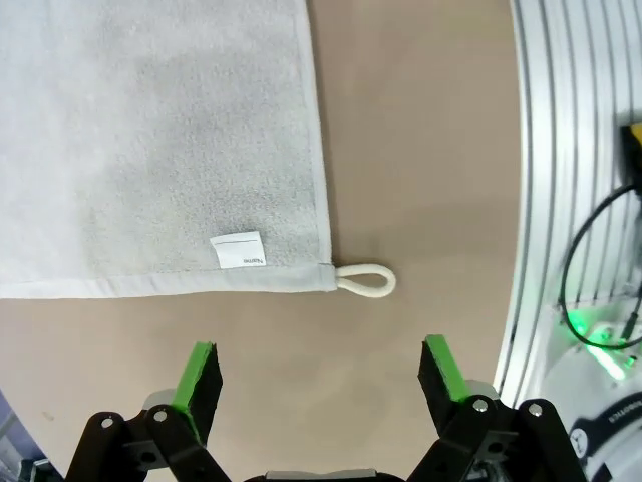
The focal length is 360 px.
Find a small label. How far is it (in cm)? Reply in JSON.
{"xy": [239, 250], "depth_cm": 22.5}
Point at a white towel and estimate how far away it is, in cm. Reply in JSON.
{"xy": [162, 133], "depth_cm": 20.0}
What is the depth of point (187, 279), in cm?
23.7
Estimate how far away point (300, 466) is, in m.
0.307
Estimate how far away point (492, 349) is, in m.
0.238
